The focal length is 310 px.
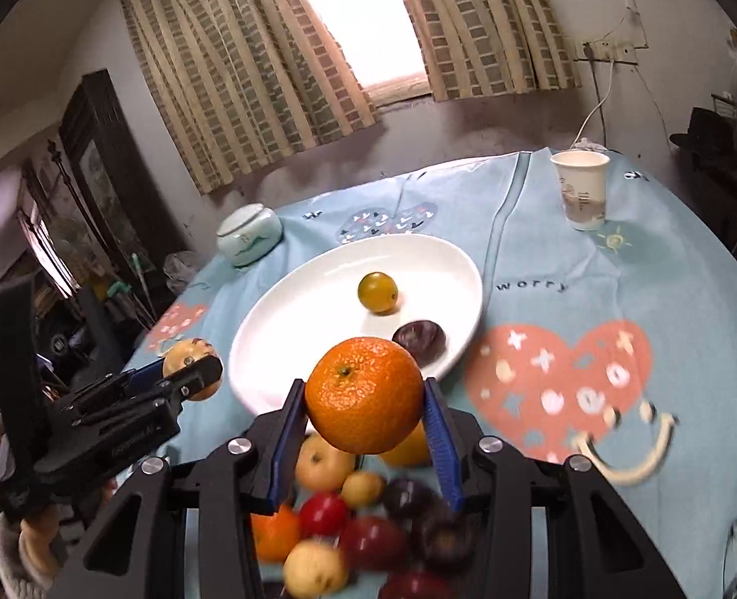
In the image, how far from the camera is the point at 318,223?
559mm

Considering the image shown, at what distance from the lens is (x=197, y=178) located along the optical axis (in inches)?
46.25

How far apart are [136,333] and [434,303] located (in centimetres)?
271.1

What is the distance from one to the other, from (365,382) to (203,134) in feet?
4.278

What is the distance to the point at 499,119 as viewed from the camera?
843mm

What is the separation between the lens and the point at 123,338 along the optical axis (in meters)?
2.088

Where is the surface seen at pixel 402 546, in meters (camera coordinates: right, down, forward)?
(0.019, 0.131, 0.126)

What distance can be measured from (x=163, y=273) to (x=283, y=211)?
3.875ft

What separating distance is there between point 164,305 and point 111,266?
1.986 ft

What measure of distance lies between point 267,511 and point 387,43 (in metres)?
1.153

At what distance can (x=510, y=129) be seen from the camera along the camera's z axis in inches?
33.56

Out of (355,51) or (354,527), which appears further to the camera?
(355,51)

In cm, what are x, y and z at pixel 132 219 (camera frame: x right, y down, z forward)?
(-124.6, -43.1, 125.8)

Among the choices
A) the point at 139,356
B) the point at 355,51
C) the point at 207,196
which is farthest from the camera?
the point at 207,196

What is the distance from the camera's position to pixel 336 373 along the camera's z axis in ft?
0.355

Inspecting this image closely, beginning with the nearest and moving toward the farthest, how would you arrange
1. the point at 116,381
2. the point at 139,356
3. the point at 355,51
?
1. the point at 116,381
2. the point at 139,356
3. the point at 355,51

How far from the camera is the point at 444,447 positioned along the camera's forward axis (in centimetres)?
7.9

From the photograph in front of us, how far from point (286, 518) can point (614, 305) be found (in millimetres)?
300

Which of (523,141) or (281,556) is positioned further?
(523,141)

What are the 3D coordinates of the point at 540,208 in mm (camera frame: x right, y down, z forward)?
(231, -124, 361)

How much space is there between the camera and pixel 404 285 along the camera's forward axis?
33.1 cm

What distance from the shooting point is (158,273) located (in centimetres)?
141.9

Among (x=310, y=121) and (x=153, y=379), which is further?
(x=310, y=121)
